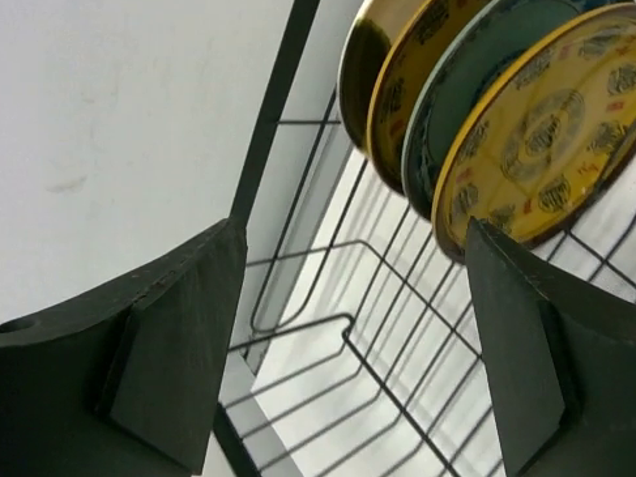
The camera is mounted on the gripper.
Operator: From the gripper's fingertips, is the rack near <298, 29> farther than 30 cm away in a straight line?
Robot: Nope
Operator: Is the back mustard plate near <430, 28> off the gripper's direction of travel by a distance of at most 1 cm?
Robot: Nope
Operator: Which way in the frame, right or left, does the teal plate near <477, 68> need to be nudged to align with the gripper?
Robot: Left
